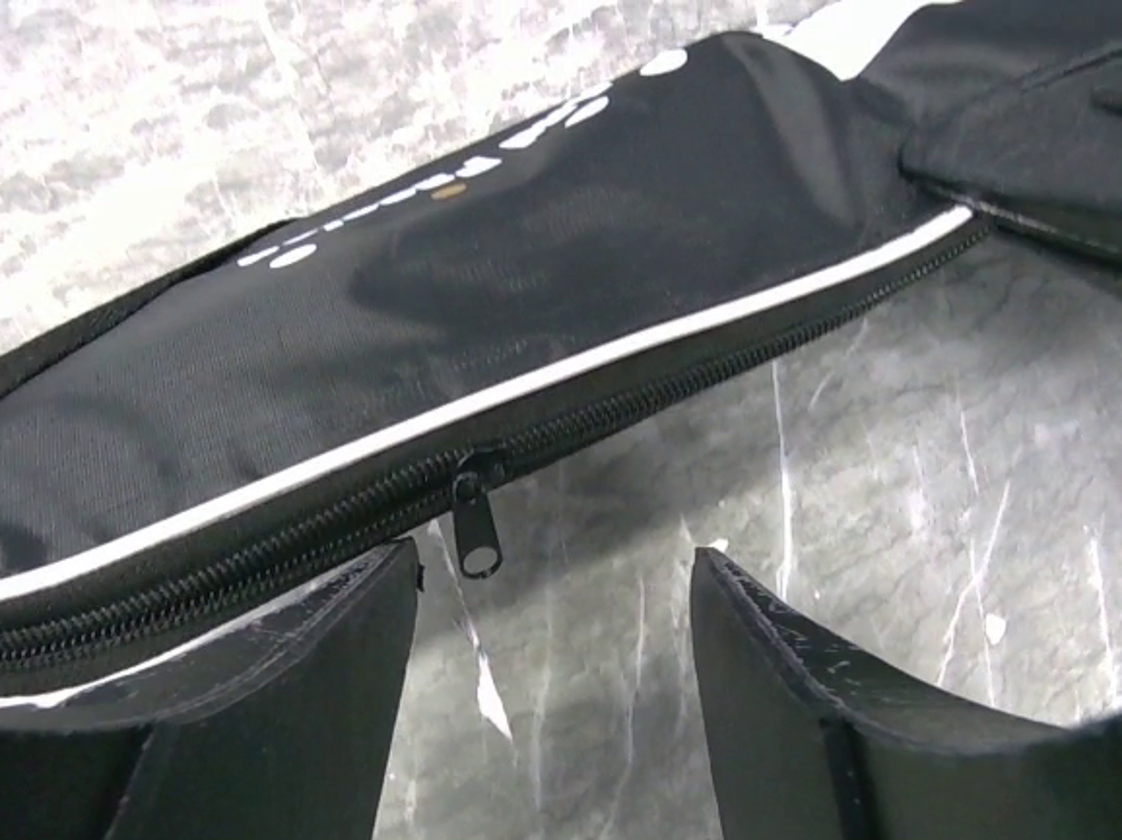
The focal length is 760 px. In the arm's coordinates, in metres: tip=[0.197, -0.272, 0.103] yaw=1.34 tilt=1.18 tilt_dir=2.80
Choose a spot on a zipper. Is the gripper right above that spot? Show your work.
Zipper: pixel (455, 480)
Spot straight below the gripper: (494, 607)
Offset right in the picture ≈ -0.020 m
Offset up in the picture ≈ 0.015 m
Picture right, in the arm's axes = (cos(yaw), sin(yaw)) = (cos(1.34), sin(1.34)) = (0.229, 0.973)
Picture up, in the arm's axes = (-sin(yaw), cos(yaw)) = (-0.973, 0.229)
Move = offset right × picture right + offset up × picture up = -0.020 × (0.229, 0.973) + 0.015 × (-0.973, 0.229) = (-0.019, -0.016) m
Goal = tip + move = (0.197, -0.272) + (-0.019, -0.016) = (0.178, -0.288) m
Distance to move = √((-0.019)² + (-0.016)²) = 0.025 m
Lined up (within 0.02 m)? 0.025 ≥ 0.02, so no
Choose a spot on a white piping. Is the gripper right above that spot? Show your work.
White piping: pixel (932, 231)
Spot straight below the gripper: (494, 607)
Offset right in the picture ≈ 0.073 m
Offset up in the picture ≈ 0.067 m
Picture right, in the arm's axes = (cos(yaw), sin(yaw)) = (cos(1.34), sin(1.34)) = (0.229, 0.973)
Picture up, in the arm's axes = (-sin(yaw), cos(yaw)) = (-0.973, 0.229)
Move = offset right × picture right + offset up × picture up = 0.073 × (0.229, 0.973) + 0.067 × (-0.973, 0.229) = (-0.048, 0.086) m
Goal = tip + move = (0.197, -0.272) + (-0.048, 0.086) = (0.149, -0.186) m
Distance to move = √((-0.048)² + 0.086²) = 0.098 m
Lined up (within 0.02 m)? 0.098 ≥ 0.02, so no
